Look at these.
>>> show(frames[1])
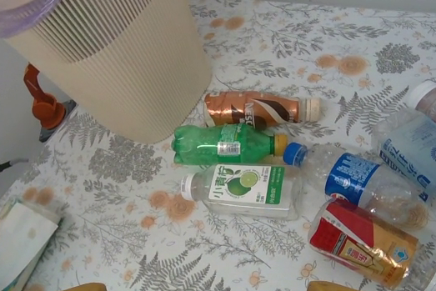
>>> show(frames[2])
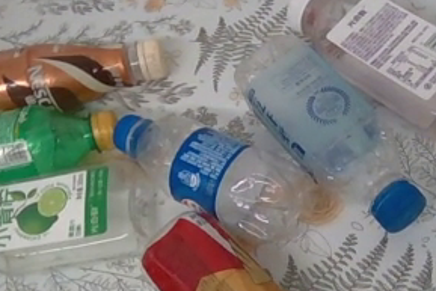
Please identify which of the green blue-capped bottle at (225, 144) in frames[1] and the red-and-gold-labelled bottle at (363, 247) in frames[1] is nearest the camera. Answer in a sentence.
Pretty sure it's the red-and-gold-labelled bottle.

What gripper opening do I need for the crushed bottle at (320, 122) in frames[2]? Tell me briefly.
Looks like 6.0 centimetres.

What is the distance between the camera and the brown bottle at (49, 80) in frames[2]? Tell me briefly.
46.3 centimetres or so.

